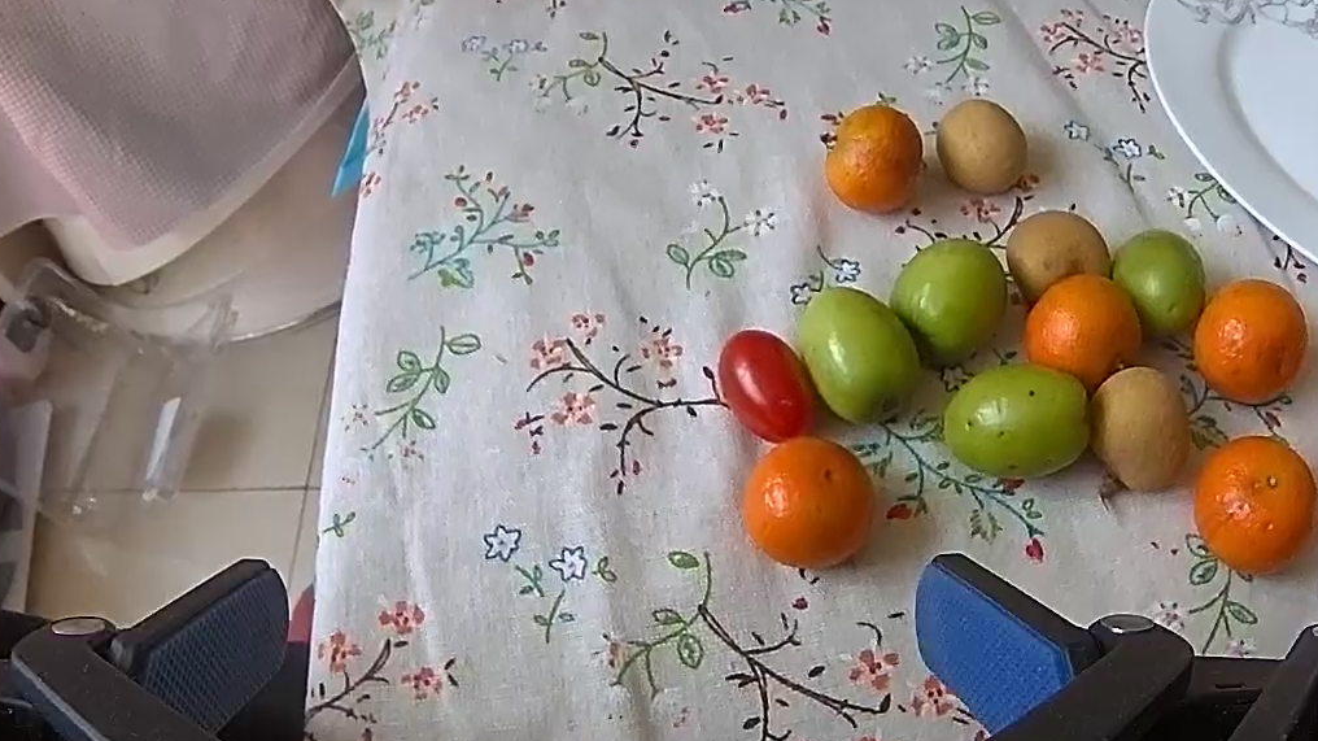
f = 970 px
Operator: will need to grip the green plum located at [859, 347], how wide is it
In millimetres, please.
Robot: Approximately 26 mm.
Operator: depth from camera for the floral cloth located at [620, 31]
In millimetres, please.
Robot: Approximately 344 mm.
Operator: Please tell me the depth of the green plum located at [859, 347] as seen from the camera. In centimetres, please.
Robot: Approximately 22.6 cm.
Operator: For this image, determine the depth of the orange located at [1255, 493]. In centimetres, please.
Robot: Approximately 18.3 cm.
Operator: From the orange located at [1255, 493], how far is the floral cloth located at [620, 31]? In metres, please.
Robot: Approximately 0.261 m.
